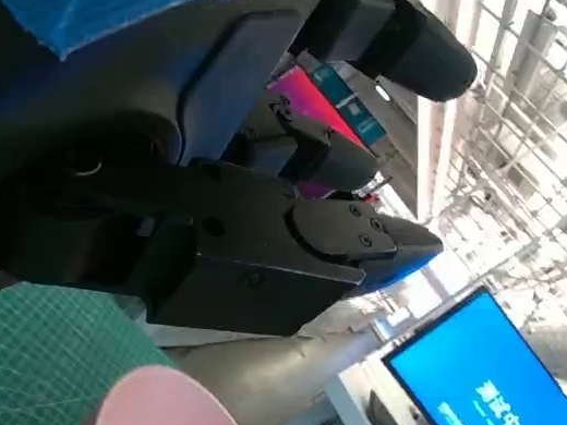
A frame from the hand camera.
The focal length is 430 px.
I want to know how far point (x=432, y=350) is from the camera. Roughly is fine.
approx. 108cm
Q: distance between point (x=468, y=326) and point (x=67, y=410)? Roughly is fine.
approx. 99cm
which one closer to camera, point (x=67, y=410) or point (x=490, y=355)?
point (x=67, y=410)
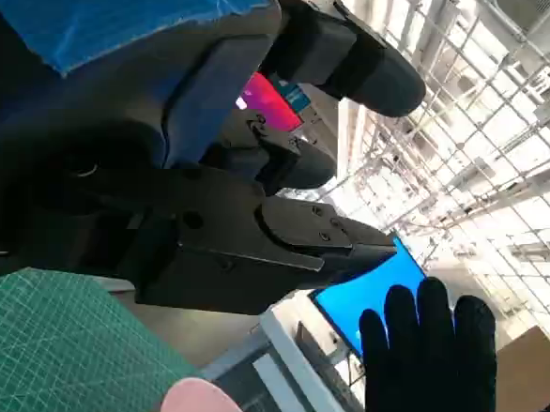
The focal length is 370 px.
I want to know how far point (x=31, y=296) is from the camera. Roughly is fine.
approx. 36cm
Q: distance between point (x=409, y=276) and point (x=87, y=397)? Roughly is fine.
approx. 103cm
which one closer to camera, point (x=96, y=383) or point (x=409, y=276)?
point (x=96, y=383)
